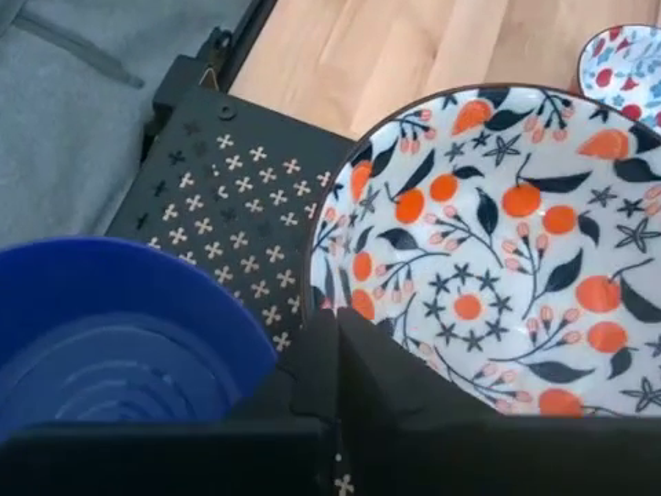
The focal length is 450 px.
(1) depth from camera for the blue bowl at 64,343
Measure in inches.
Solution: That's 5.8 inches.
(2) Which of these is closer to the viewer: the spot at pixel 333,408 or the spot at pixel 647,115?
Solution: The spot at pixel 333,408 is nearer the lens.
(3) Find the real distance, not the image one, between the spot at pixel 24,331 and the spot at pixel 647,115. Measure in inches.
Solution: It's about 18.3 inches.
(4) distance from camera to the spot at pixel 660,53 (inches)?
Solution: It's roughly 14.8 inches from the lens.
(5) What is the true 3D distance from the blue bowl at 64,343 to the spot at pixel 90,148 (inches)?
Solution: Approximately 14.8 inches.
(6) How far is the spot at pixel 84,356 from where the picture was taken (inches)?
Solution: Around 5.8 inches.
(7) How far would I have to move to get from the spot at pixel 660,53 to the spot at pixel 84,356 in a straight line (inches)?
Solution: Roughly 18.0 inches in a straight line.
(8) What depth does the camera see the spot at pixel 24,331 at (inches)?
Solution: The depth is 5.3 inches.
